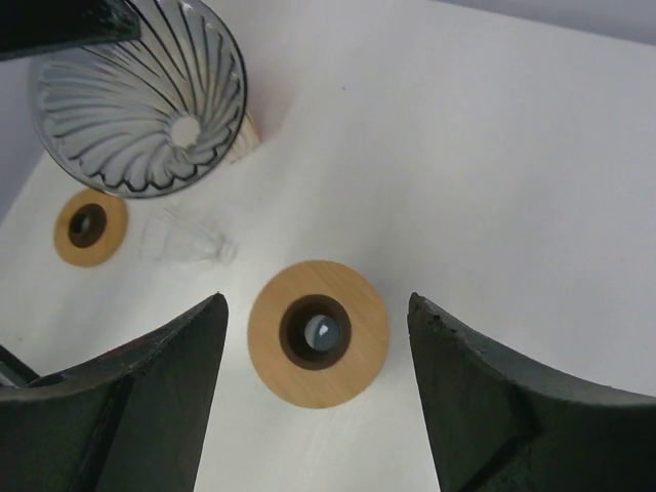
Distance of the spot at 15,159 from the lens (centimeters)? Round it. Say it as you would aloud. -> Sixty-nine centimetres.
How far apart, point to point, are the spot at 15,159 and the spot at 460,359 (centimeters)? Round it. Say it as you would aloud. -> Eighty-five centimetres.
Estimate the depth separation of the spot at 90,231 relative to the spot at 578,156. In centimeters, please. Round it. Say it as you would aloud. -> Thirteen centimetres.
how far away is the spot at 578,156 from the spot at 443,192
In centimeters, please. Round it. Say it as you would aloud. -> Fifteen centimetres.
Compute the norm of the vector from the spot at 90,231 to the spot at 216,240. In centimeters, please. Round it. Say it as you would aloud. -> Twenty centimetres.
Is the spot at 94,46 more than 12 centimetres from where the picture was taken? -> Yes.
